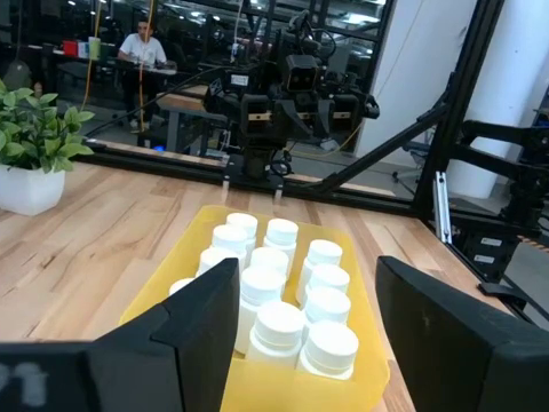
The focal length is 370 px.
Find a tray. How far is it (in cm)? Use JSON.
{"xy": [267, 387], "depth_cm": 23.1}
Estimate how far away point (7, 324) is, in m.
0.308
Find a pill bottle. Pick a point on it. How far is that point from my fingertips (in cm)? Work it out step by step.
Where the fingertips would meet: at (312, 274), depth ~ 11.0 cm
Pill bottle: at (281, 232), depth ~ 42.1 cm
Forward = object depth - fingertip depth = 42.1 - 11.0 = 31.1 cm
Right of the fingertips ~ -0.6 cm
Down from the fingertips ~ 0.7 cm
Total distance = sqrt(forward**2 + right**2 + down**2) = sqrt(31.1**2 + (-0.6)**2 + 0.7**2) = 31.1 cm
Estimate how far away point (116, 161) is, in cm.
73.6
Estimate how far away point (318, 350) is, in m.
0.251
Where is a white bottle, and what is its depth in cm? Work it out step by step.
Pixel: (277, 331)
Opposite edges: (253, 328), (301, 338)
Span in the image = sqrt((301 - 253)**2 + (338 - 328)**2) = 49 px
Physical span ~ 3.5 cm
Distance = focal length * physical span / span in the image = 370 * 3.5 / 49 = 26.4 cm
